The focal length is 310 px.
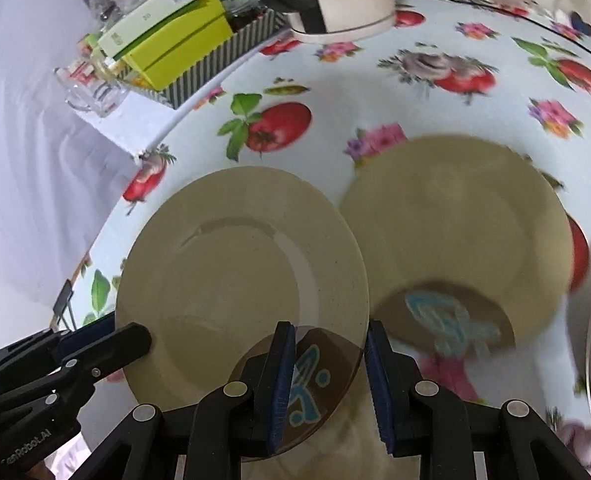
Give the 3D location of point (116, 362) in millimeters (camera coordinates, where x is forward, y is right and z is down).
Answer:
(128, -93, 61)

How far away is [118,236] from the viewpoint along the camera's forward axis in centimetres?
29.0

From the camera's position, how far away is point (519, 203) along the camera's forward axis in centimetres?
15.2

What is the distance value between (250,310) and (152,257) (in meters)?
0.072

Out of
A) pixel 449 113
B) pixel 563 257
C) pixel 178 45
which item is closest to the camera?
pixel 563 257

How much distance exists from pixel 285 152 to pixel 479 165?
0.152 metres

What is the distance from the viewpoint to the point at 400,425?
0.063m

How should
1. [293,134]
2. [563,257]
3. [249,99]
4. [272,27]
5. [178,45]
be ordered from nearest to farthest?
[563,257] < [293,134] < [249,99] < [178,45] < [272,27]

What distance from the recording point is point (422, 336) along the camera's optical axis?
137 mm

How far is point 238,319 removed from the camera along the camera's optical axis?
142 millimetres

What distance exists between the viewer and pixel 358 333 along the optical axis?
4.26 inches

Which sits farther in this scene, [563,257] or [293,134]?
[293,134]

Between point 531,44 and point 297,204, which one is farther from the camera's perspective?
point 531,44

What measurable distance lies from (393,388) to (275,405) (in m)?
0.033

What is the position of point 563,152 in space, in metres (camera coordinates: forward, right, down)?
(0.163, 0.208, -0.073)

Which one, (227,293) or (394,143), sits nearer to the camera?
(227,293)

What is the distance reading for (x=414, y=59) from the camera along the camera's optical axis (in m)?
0.259

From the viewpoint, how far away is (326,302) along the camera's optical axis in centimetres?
12.2

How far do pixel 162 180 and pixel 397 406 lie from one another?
305mm

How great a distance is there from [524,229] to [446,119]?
0.377ft

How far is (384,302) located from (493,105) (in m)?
0.200

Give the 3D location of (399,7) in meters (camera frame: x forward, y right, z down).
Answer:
(0.330, 0.140, -0.343)

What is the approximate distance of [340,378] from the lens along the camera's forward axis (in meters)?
0.104
